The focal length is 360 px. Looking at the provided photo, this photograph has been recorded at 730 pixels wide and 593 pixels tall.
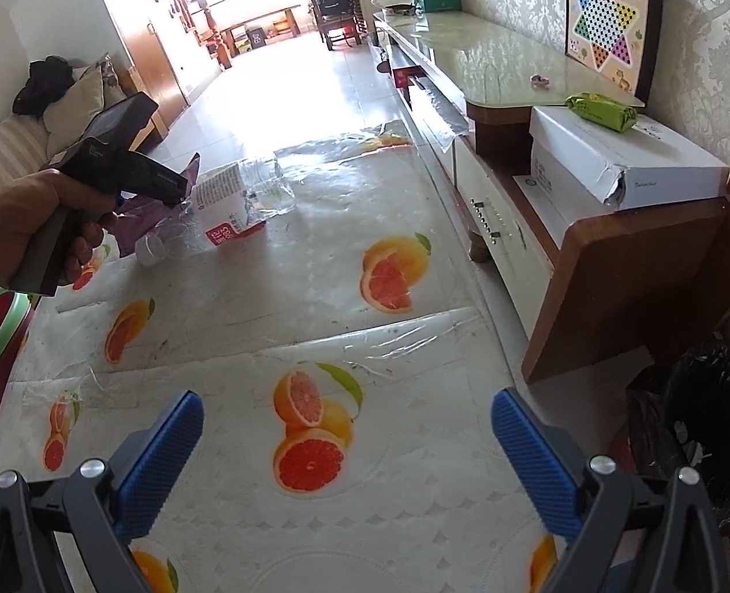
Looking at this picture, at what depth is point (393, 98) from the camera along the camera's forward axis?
1541mm

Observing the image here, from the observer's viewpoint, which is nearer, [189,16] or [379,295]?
[379,295]

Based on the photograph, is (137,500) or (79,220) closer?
(137,500)

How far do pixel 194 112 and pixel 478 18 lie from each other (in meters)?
2.09

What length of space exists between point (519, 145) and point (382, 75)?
5.254 feet

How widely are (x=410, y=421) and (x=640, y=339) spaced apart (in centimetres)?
65.2

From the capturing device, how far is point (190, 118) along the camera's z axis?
2106 millimetres

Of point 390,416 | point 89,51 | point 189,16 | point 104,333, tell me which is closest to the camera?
point 390,416

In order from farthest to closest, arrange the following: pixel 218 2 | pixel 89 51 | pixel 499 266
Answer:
pixel 218 2, pixel 89 51, pixel 499 266

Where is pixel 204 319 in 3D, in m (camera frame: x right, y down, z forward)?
(-0.127, 0.019, 0.261)

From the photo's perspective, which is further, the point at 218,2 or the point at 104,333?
the point at 218,2

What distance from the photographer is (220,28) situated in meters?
3.07

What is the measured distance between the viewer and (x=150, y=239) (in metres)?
0.31

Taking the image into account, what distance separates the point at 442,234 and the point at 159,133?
95.36 inches

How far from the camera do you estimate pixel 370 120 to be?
1420 millimetres

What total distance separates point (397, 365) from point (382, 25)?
1648 mm

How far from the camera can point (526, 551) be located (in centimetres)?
12.8

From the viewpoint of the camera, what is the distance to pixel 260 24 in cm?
349.7

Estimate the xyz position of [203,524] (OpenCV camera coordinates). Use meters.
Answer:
(-0.093, 0.135, 0.162)

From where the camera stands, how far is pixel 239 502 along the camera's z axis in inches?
6.66

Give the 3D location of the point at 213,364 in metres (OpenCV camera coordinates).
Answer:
(-0.106, 0.048, 0.232)

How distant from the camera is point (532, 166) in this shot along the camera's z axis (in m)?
0.55

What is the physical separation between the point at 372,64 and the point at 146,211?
2.26 meters
